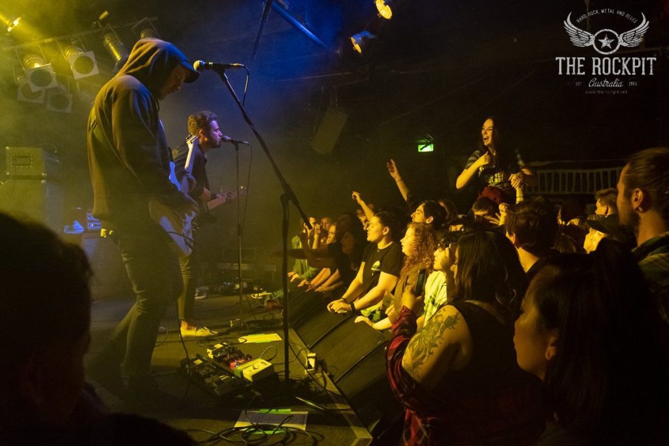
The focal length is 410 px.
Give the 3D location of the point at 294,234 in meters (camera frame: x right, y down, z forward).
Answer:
(-0.88, 0.24, 8.88)

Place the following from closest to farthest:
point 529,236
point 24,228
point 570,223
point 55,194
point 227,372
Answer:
point 24,228
point 529,236
point 227,372
point 570,223
point 55,194

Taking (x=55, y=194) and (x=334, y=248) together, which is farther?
(x=55, y=194)

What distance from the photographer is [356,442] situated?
219cm

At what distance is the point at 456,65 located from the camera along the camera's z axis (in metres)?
5.29

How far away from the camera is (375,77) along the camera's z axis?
5809mm

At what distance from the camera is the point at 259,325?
179 inches

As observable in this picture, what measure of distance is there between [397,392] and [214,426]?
1.27 m

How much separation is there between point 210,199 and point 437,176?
467 cm

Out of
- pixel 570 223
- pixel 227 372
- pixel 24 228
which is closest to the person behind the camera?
pixel 24 228

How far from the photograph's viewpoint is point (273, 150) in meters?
8.70

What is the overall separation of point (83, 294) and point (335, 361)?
269 cm

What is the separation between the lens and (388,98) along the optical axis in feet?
23.7

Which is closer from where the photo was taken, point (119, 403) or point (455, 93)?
point (119, 403)

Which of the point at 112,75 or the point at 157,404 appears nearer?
the point at 157,404

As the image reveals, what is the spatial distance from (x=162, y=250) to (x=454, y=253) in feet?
5.61

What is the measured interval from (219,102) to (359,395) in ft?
23.2

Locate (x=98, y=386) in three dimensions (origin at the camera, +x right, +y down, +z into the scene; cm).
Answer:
(-165, 115, 284)

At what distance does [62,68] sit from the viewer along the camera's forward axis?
6508 mm

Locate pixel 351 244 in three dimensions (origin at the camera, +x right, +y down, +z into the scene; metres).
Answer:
(0.24, 0.30, 5.67)

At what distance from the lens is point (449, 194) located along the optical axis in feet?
23.9

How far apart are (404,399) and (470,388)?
0.88 ft

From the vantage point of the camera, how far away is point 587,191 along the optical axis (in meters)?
6.41
